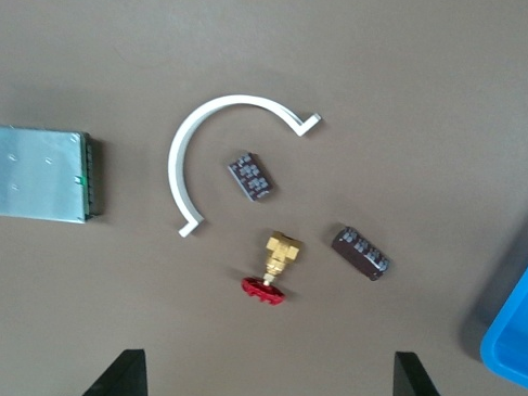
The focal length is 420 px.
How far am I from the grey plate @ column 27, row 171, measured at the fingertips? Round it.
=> 42 centimetres
